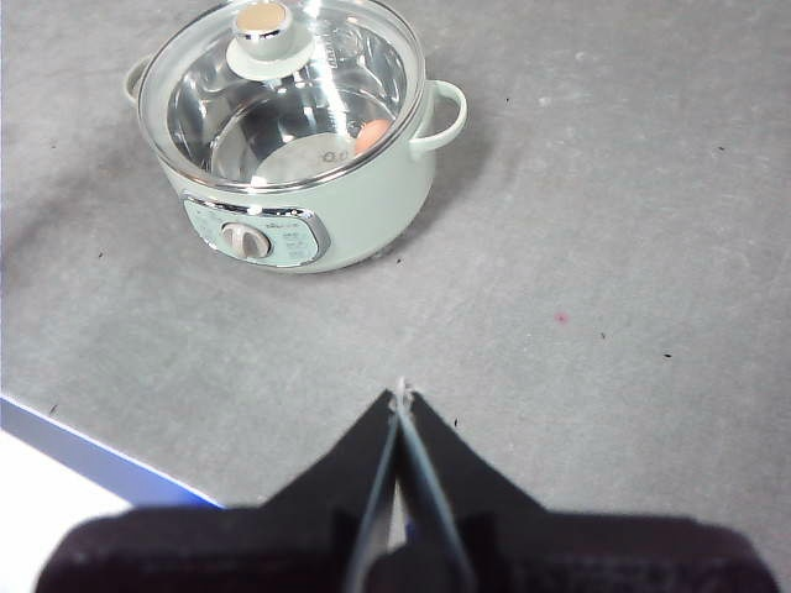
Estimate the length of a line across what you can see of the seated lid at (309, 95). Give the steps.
Physical size ≈ 23.1 cm
Edges: (140, 95), (419, 95)
Size in pixels = 419 − 140 = 279 px
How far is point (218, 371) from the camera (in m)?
0.486
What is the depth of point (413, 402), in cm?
12.9
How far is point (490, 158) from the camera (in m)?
0.575
